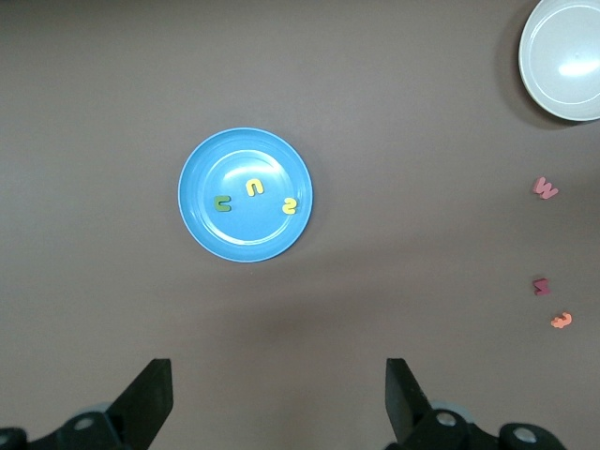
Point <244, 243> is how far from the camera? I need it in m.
approximately 0.556 m

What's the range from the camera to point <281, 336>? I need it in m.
approximately 0.583 m

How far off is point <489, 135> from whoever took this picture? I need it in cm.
approximately 55.3 cm

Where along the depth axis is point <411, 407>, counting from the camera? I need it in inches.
approximately 4.5 in

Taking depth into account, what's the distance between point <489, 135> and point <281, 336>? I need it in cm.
approximately 45.1 cm

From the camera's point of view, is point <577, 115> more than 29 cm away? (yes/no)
yes

